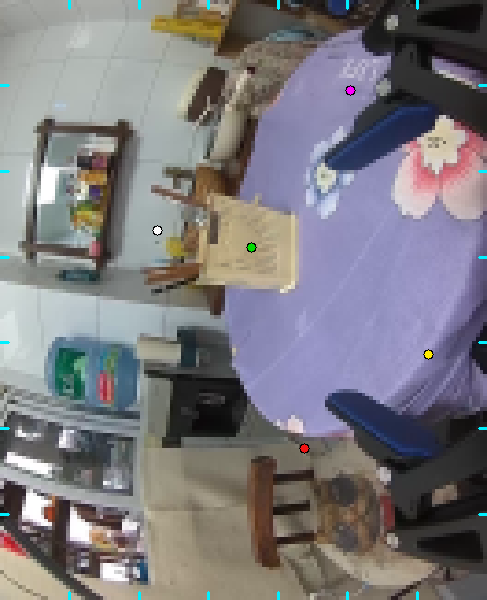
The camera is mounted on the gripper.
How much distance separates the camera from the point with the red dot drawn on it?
Roughly 109.7 centimeters.
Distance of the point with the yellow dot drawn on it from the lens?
Roughly 18.5 centimeters.
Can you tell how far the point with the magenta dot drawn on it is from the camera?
Roughly 28.2 centimeters.
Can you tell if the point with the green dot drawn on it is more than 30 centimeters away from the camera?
Yes.
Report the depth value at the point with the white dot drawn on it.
Roughly 135.0 centimeters.
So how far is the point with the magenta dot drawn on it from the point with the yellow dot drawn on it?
Roughly 36.2 centimeters.
